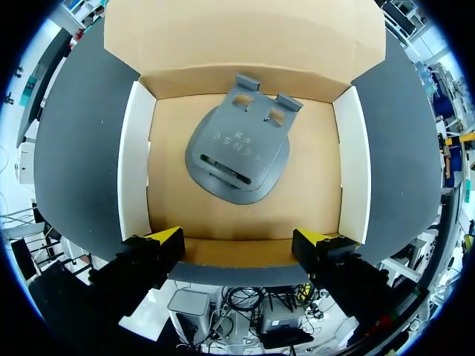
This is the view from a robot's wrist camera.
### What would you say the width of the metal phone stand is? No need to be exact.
approximately 0.08m

